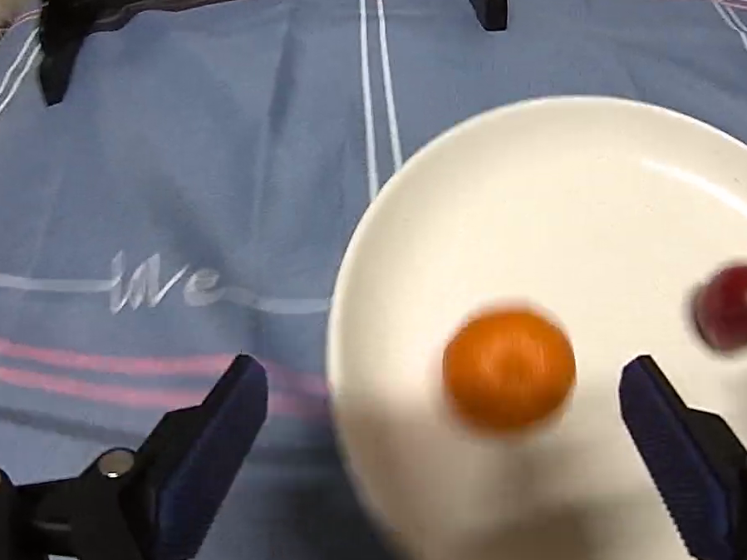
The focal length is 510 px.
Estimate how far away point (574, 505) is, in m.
0.161
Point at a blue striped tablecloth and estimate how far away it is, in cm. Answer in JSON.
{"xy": [150, 192], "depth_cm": 23.1}
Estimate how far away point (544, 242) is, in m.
0.228
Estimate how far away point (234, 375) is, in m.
0.099
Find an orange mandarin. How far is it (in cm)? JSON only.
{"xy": [508, 379], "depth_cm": 15.8}
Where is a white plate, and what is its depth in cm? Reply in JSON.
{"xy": [607, 185], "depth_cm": 24.5}
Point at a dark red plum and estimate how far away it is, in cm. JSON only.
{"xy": [735, 307], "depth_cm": 18.2}
